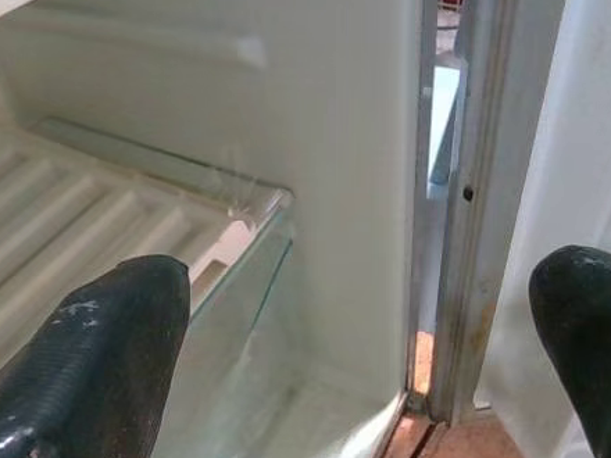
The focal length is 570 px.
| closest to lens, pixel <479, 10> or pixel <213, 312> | pixel <479, 10> |
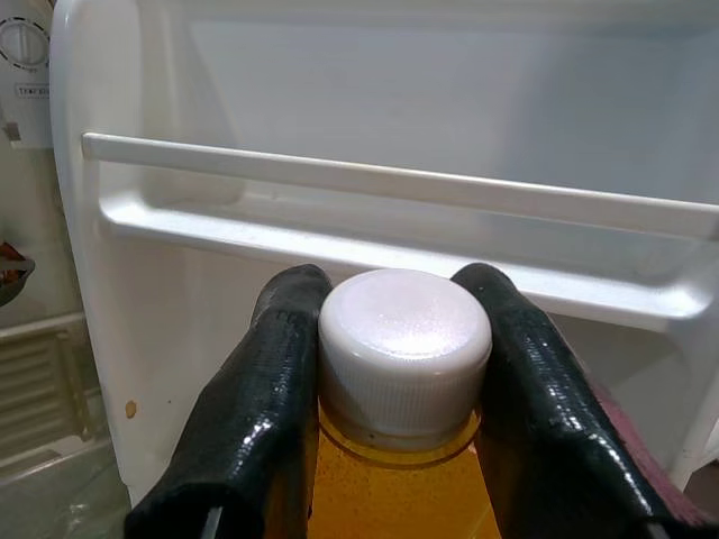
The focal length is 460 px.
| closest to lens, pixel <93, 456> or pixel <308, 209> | pixel <308, 209> |
